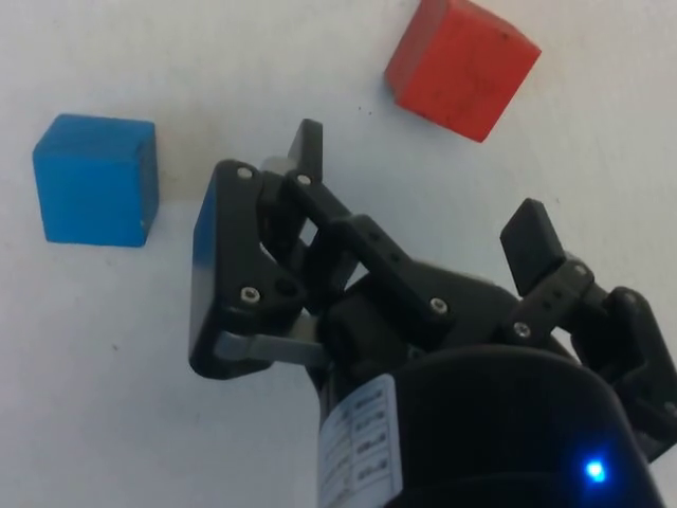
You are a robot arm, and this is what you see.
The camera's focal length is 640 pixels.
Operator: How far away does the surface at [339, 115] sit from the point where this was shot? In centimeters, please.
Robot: 35.5 centimeters.
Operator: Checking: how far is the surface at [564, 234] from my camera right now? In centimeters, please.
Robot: 40.9 centimeters.
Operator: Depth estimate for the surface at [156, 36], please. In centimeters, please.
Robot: 32.7 centimeters.
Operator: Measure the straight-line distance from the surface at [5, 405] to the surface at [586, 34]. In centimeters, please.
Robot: 44.3 centimeters.
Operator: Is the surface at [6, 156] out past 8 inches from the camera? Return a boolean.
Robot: True
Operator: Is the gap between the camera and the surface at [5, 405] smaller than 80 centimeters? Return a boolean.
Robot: True
